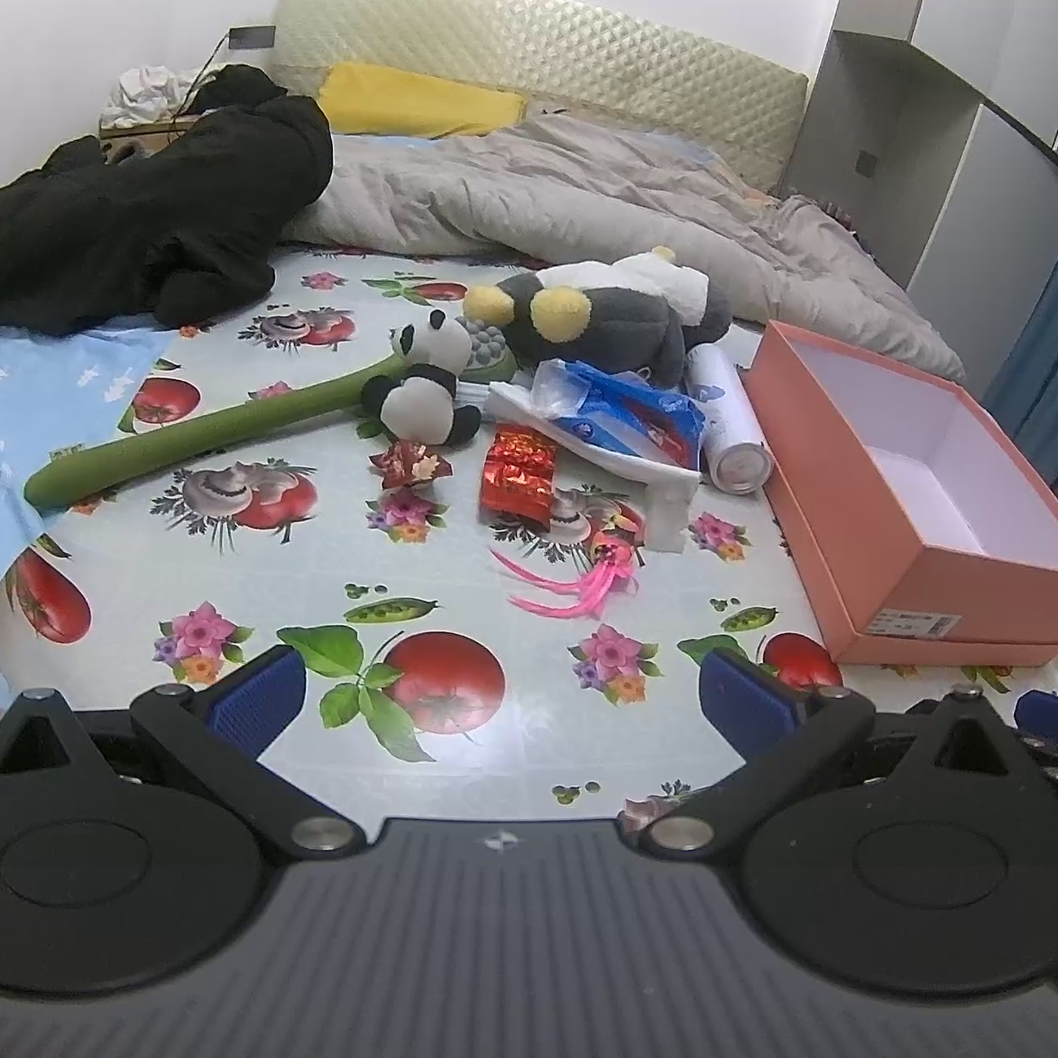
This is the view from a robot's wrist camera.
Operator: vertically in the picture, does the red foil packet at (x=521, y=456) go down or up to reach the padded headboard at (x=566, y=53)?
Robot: up
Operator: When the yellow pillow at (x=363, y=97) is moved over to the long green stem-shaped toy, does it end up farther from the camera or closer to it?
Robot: closer
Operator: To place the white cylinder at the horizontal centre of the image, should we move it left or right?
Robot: left
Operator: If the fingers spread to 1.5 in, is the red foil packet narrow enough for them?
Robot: no
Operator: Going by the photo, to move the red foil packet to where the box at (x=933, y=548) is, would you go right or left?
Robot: right
